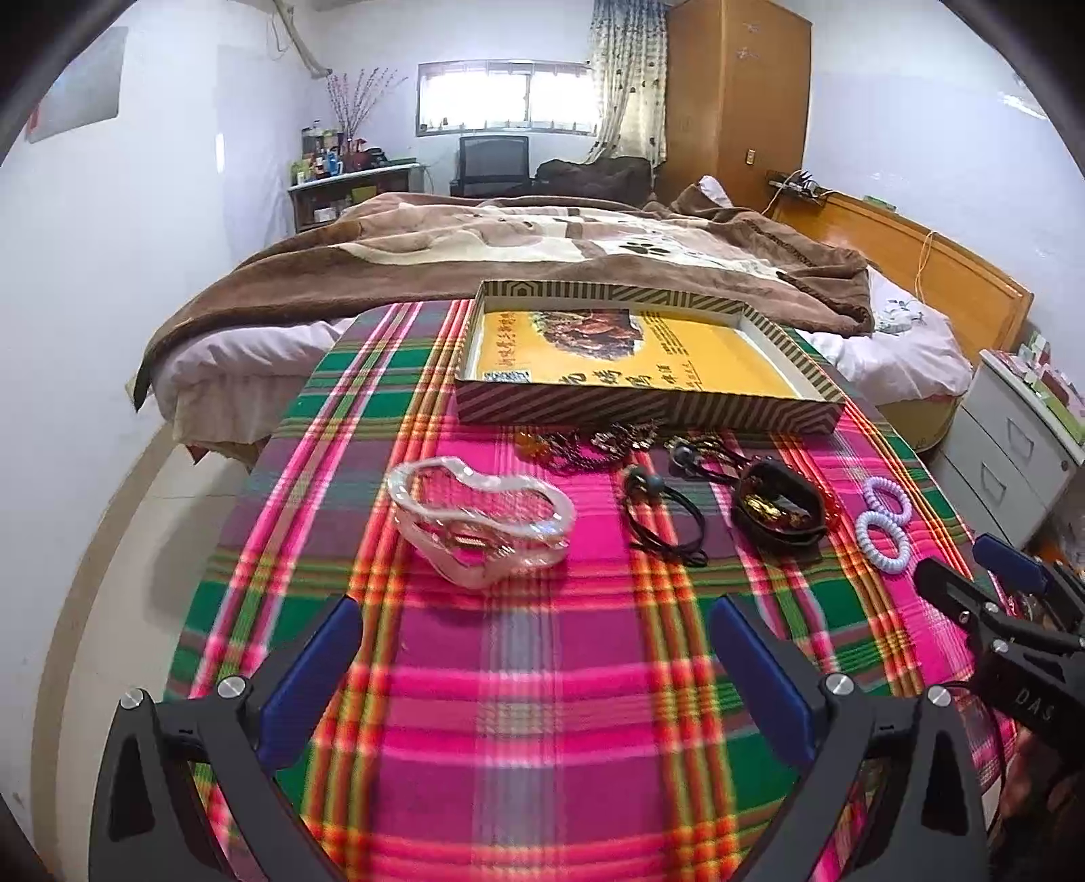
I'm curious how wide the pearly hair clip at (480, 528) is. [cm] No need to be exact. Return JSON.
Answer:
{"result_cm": 6}
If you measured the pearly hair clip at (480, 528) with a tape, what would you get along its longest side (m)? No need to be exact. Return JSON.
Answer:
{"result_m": 0.09}
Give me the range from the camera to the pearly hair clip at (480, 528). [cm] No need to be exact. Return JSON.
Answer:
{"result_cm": 18}
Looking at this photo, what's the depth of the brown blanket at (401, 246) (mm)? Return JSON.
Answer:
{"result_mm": 715}
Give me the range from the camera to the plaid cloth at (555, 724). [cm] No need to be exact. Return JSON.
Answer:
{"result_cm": 15}
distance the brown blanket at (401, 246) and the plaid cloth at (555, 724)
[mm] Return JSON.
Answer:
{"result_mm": 845}
